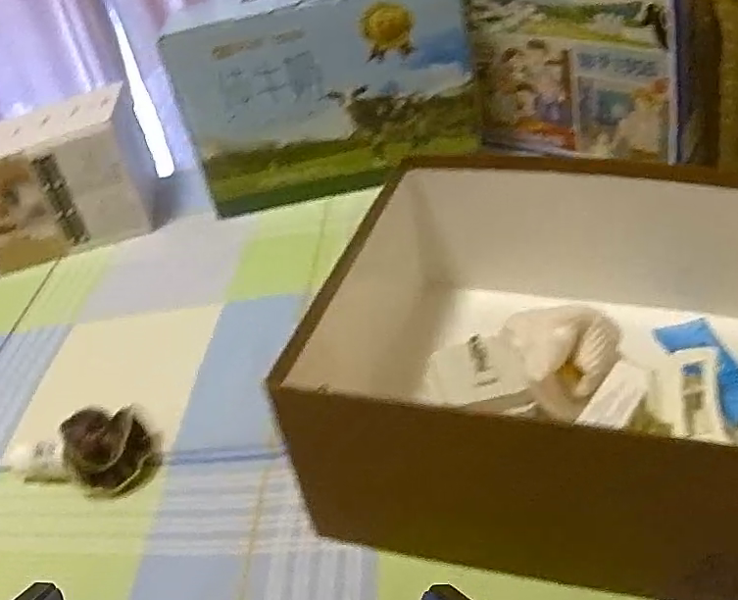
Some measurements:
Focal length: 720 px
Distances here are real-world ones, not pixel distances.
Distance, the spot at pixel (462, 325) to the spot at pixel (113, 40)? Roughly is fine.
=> 132 centimeters
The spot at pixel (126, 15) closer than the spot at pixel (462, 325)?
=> no
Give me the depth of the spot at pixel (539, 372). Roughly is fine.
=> 41 centimeters
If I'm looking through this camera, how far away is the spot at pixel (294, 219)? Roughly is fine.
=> 71 centimeters
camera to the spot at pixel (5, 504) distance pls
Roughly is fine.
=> 46 centimeters
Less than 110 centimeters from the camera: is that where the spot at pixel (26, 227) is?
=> yes
